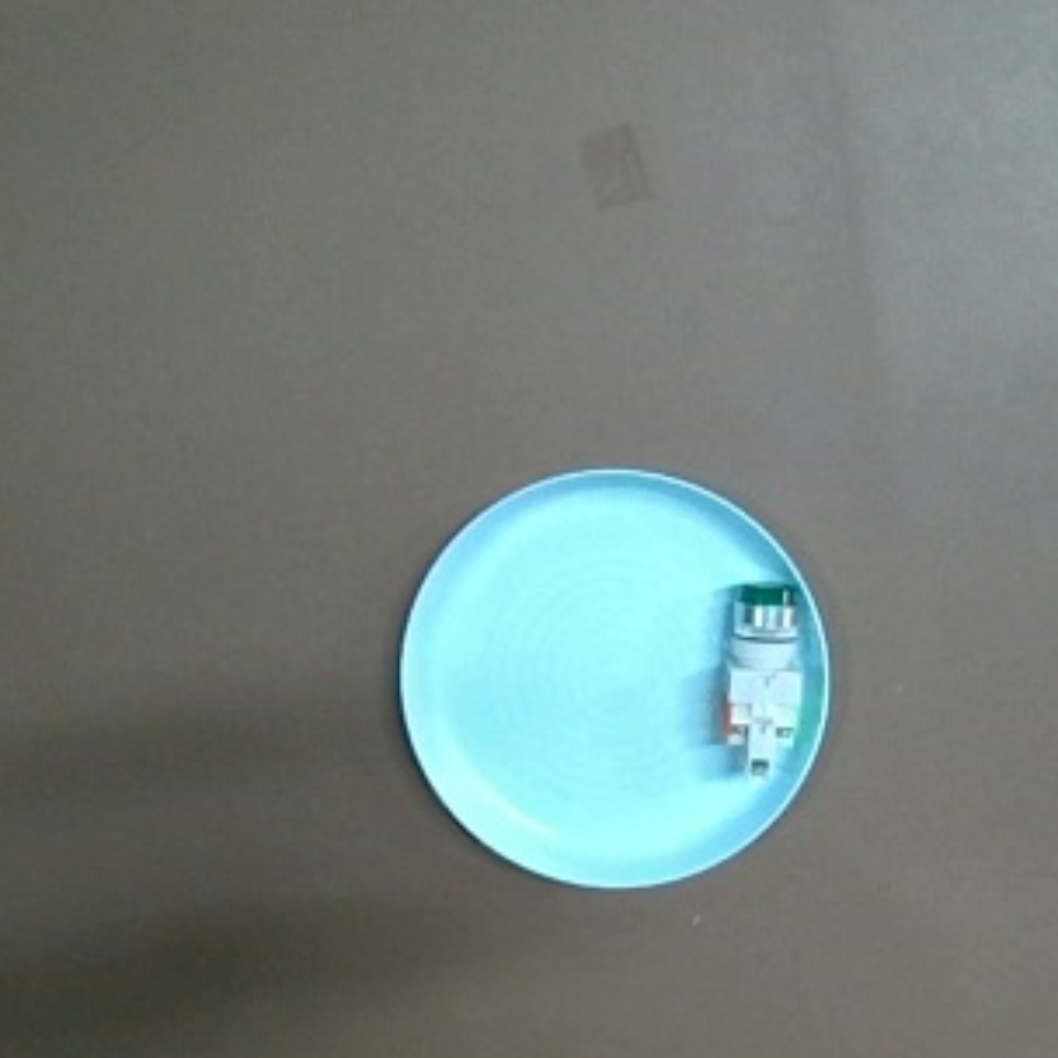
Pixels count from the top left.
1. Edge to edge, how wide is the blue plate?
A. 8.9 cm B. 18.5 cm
B. 18.5 cm
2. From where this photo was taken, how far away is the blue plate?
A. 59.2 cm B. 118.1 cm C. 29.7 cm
A. 59.2 cm
